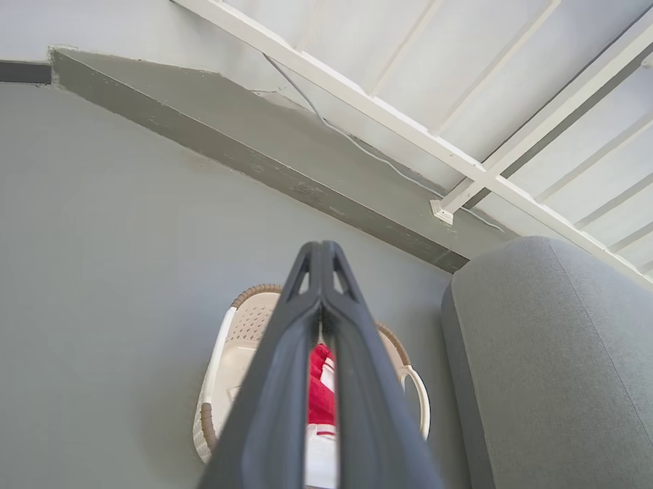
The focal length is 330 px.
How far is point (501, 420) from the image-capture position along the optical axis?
1.742 feet

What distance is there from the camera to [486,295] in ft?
2.154

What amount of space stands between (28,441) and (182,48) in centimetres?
77.4

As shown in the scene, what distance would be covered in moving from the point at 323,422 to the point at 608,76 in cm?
88.6

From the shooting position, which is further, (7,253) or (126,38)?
(126,38)

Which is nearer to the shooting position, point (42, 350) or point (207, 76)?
point (42, 350)

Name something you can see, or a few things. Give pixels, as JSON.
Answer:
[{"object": "basket", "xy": [213, 381]}]

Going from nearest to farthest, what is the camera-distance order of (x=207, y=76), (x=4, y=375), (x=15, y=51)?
(x=4, y=375) < (x=15, y=51) < (x=207, y=76)

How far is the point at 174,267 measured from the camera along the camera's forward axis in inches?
21.27

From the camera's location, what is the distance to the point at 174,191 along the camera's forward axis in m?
0.628

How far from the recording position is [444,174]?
113.2cm

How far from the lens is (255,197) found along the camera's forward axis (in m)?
0.737

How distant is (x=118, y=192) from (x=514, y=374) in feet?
2.388

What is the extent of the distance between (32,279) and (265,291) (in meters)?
0.316

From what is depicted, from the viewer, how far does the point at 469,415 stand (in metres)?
0.600

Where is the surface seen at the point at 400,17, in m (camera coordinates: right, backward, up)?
(0.191, -0.835, 0.585)

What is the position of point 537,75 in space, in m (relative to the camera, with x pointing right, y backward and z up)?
(0.558, -0.879, 0.449)

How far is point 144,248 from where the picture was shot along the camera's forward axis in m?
0.530
